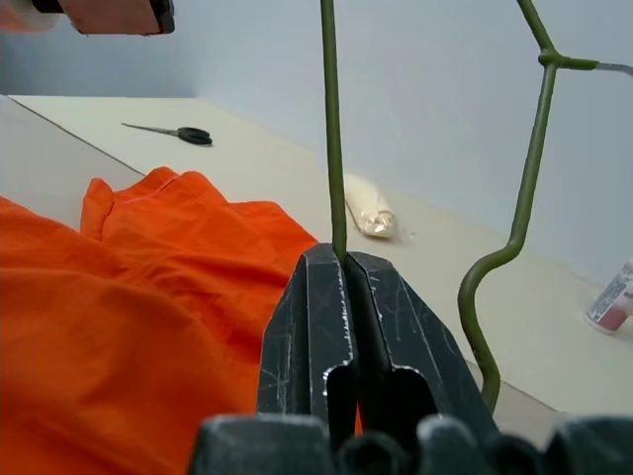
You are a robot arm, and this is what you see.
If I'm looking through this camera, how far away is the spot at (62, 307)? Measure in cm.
It's about 21.1 centimeters away.
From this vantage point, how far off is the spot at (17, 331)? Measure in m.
The camera is 0.199 meters from the spot at (17, 331).
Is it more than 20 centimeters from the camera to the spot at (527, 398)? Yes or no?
Yes
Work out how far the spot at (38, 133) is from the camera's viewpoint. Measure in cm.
It's 47.8 centimeters away.
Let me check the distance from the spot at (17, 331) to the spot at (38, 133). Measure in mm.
They're about 377 millimeters apart.
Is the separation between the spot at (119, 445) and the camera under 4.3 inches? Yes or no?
No
